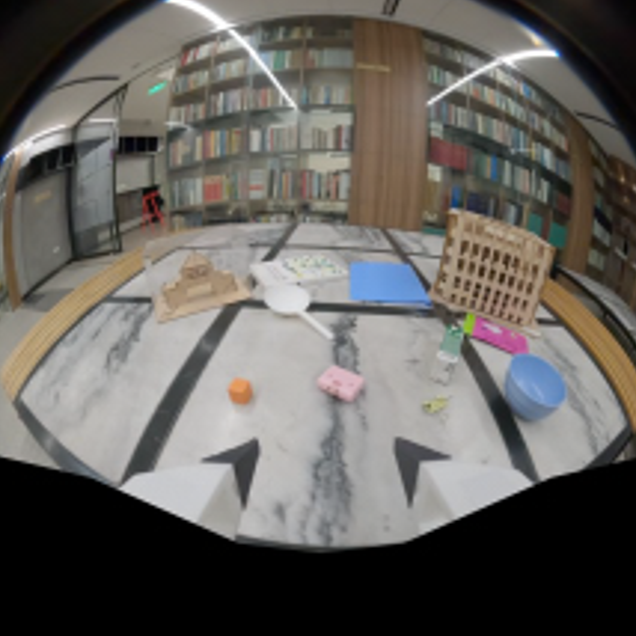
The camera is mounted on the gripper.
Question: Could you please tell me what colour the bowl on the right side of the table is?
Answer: Blue

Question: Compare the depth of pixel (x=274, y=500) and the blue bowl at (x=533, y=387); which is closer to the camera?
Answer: pixel (x=274, y=500)

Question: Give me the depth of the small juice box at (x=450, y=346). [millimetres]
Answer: 436 millimetres

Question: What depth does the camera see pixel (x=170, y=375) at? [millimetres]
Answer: 423 millimetres

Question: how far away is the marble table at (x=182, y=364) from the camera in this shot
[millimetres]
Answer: 455 millimetres

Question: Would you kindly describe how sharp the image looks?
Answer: Slightly blurry and low resolution

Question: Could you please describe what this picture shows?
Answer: A wide fisheye view shows a gripper over a marble-patterned table scattered with small objects and wooden models, with tall bookshelves behind it.

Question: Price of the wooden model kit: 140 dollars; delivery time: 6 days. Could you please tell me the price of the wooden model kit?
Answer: The wooden model kit costs 140 dollars.

